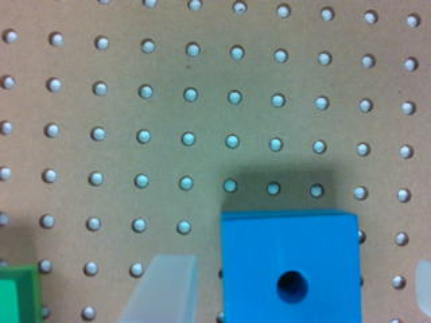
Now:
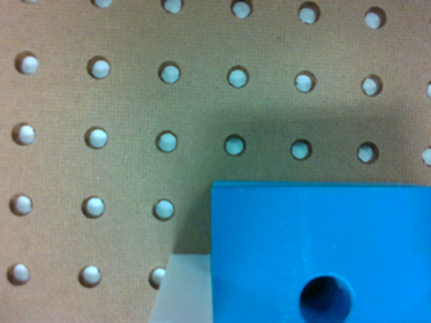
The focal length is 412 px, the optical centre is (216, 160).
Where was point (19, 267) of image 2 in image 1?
[91, 264]
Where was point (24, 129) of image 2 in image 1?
[95, 175]
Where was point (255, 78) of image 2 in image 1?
[243, 142]
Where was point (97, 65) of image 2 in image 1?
[142, 134]
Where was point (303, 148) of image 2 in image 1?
[275, 187]
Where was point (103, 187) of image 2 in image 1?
[145, 213]
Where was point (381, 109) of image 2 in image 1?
[326, 162]
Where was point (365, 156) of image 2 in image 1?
[316, 192]
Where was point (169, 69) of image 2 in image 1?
[187, 136]
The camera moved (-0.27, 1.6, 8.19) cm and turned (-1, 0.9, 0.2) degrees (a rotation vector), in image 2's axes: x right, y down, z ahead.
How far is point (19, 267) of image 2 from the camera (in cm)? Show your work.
Match in image 1: (91, 264)
Lens distortion: small
With the camera's turn undone = (91, 264) rotated by (1, -0.9, -0.2) degrees = (85, 257)
Disparity in x = 85 - 19 = 66 px
Pixels from centre = 85 - 216 = -131 px
Depth = (focal length * move right - pixels from centre * move ahead) / disparity = (412 * (-0.27) - (-131) * 8.19) / 66 = (-111.24 - (-1072.89)) / 66 = 961.65 / 66 = 14.6 cm
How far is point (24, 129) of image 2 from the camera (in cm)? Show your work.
Match in image 1: (95, 175)
Lens distortion: small
With the camera's turn undone = (95, 175) rotated by (1, -0.9, -0.2) degrees = (88, 168)
Disparity in x = 88 - 24 = 64 px
Pixels from centre = 88 - 216 = -128 px
Depth = (focal length * move right - pixels from centre * move ahead) / disparity = (412 * (-0.27) - (-128) * 8.19) / 64 = (-111.24 - (-1048.32)) / 64 = 937.08 / 64 = 14.6 cm
